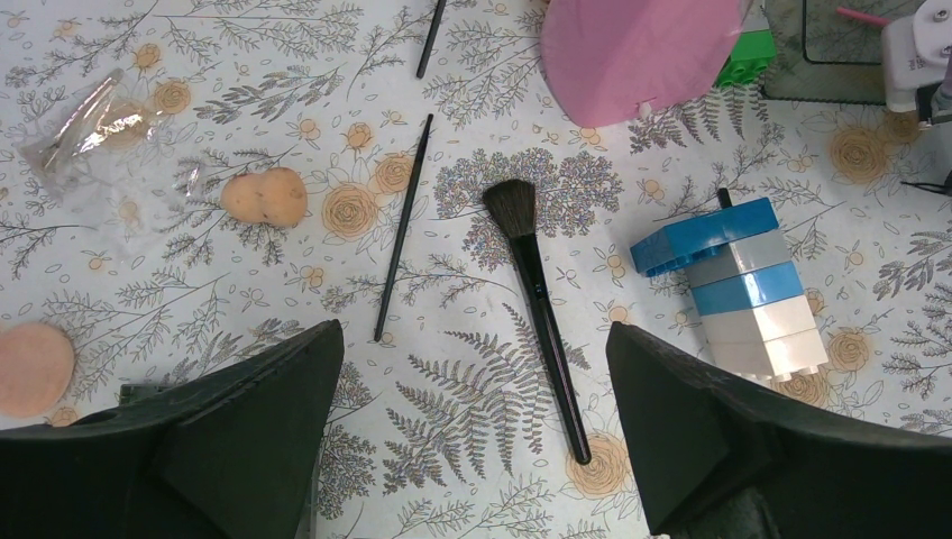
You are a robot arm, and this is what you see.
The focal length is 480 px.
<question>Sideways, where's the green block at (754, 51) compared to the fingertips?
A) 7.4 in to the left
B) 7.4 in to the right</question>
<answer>B</answer>
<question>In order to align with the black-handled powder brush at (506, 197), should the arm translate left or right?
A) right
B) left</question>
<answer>A</answer>
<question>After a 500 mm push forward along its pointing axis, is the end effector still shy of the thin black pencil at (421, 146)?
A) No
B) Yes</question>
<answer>A</answer>
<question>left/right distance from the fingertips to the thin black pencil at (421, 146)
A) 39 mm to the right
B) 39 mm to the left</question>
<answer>B</answer>
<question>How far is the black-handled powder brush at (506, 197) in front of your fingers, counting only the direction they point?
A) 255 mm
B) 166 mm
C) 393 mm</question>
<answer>B</answer>
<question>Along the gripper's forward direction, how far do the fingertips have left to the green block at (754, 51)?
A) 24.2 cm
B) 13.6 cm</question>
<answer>A</answer>
